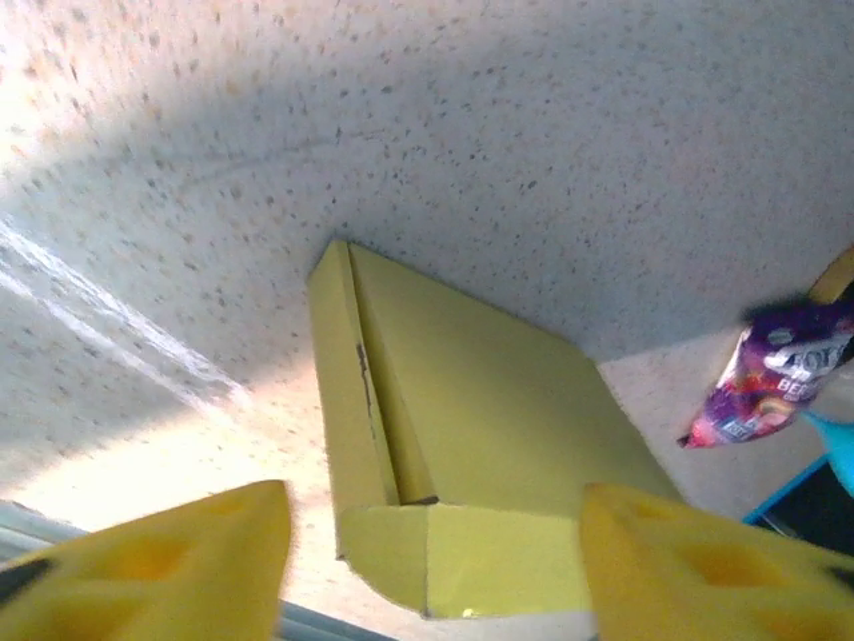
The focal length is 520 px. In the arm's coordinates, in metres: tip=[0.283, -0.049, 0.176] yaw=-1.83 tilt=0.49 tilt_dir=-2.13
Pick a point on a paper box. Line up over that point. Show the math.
Paper box: pixel (473, 423)
Spot straight below the gripper: (255, 198)
Error right in the image ≈ 0.046 m
Error up in the image ≈ -0.056 m
Image right, in the arm's axes = (cos(yaw), sin(yaw)) = (cos(-1.83), sin(-1.83)) = (-0.256, -0.967)
Image up, in the arm's axes = (-sin(yaw), cos(yaw)) = (0.967, -0.256)
Move = error right * image right + error up * image up = 0.046 * (-0.256, -0.967) + (-0.056) * (0.967, -0.256) = (-0.066, -0.030) m
Target = tip + move = (0.283, -0.049) + (-0.066, -0.030) = (0.217, -0.079) m
Length of the move = sqrt((-0.066)^2 + (-0.030)^2) = 0.072 m
Lined up before the move (within 0.02 m)? 0.072 >= 0.02, so no
